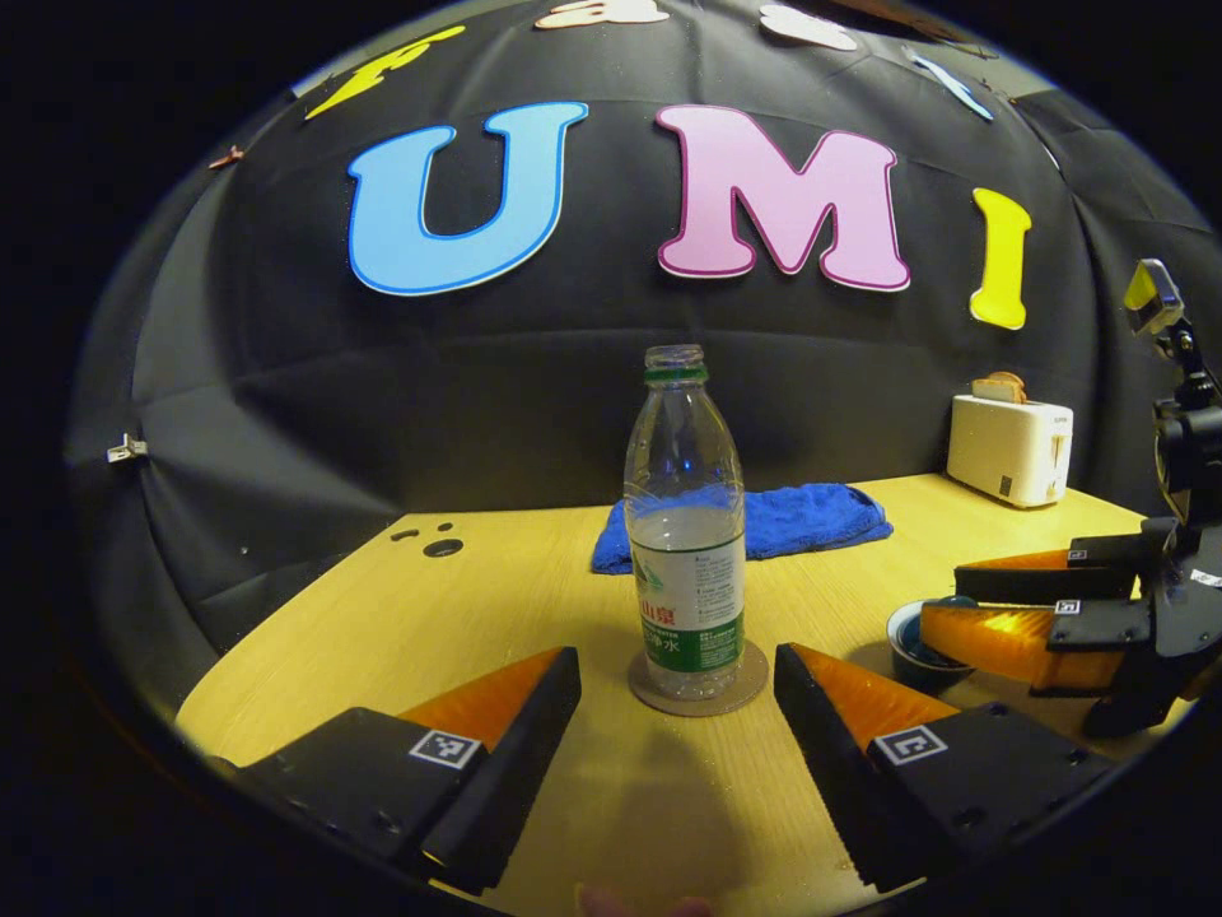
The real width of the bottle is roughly 5.1 cm.
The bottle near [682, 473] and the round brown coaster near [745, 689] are 16.0 cm apart.
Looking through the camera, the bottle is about 16.6 cm away.
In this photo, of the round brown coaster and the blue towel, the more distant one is the blue towel.
